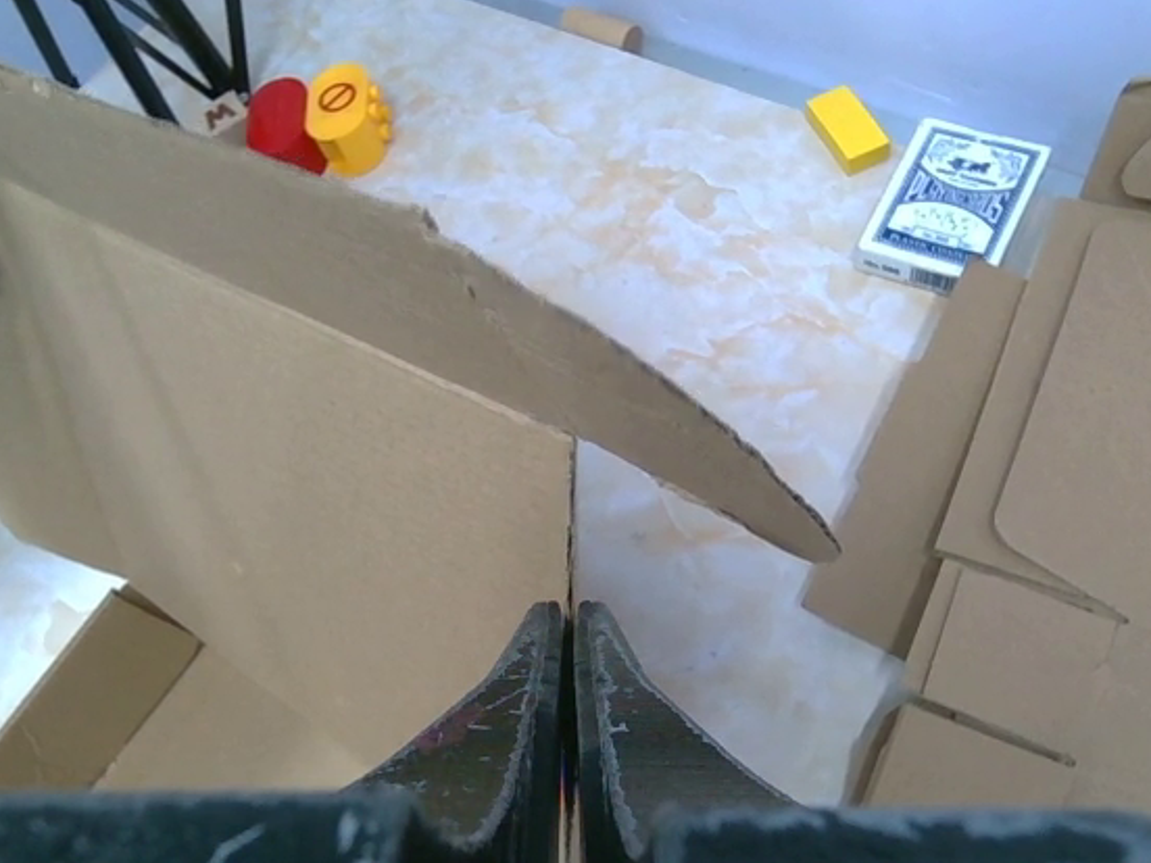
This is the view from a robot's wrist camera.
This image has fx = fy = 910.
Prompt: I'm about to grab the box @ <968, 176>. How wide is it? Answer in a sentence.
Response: A grasp on the box @ <968, 176> requires a jaw opening of about 6.7 centimetres.

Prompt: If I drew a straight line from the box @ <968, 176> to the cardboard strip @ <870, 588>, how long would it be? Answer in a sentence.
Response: distance from the box @ <968, 176> to the cardboard strip @ <870, 588> is roughly 22.3 centimetres

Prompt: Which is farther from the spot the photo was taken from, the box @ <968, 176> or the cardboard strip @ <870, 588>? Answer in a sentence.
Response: Depth comparison of the box @ <968, 176> and the cardboard strip @ <870, 588>: the farther is the box.

